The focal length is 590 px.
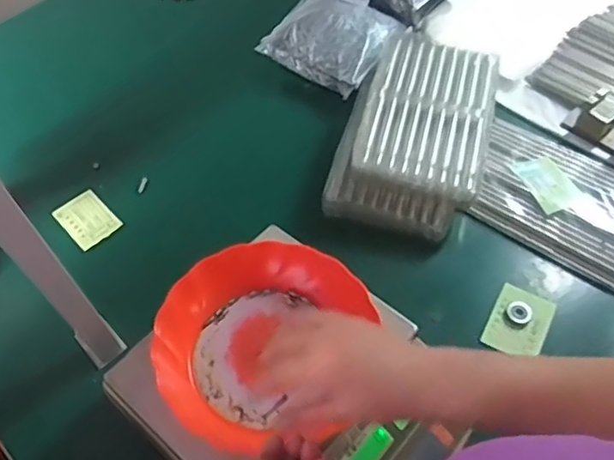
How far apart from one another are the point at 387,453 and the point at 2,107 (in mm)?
847

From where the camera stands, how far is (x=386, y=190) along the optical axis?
0.794m

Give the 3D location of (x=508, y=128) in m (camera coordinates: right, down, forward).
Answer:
(0.298, -0.151, 0.897)

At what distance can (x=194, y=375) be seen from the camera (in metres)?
0.567

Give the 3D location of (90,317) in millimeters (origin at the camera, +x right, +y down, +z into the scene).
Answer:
(-230, 93, 617)

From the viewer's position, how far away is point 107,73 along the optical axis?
1033 millimetres

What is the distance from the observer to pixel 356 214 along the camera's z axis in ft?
2.638

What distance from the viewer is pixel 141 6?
3.668ft

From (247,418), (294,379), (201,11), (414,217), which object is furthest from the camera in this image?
(201,11)

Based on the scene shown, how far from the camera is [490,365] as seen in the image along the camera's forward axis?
1.432 ft

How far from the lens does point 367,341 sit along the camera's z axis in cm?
42.3

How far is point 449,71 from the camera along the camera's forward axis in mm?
867

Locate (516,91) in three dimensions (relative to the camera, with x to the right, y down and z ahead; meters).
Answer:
(0.331, -0.220, 0.959)

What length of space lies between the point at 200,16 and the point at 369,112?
0.473m

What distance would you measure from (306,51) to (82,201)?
0.419 metres

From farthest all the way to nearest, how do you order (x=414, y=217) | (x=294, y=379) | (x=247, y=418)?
(x=414, y=217)
(x=247, y=418)
(x=294, y=379)

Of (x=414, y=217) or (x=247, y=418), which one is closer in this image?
(x=247, y=418)

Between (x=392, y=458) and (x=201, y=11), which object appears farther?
(x=201, y=11)

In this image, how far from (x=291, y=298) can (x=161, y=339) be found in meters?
0.140

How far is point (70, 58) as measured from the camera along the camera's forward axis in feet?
3.444

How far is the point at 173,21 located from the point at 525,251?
0.748m

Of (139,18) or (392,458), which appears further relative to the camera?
(139,18)

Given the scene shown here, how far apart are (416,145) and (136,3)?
66.4 centimetres
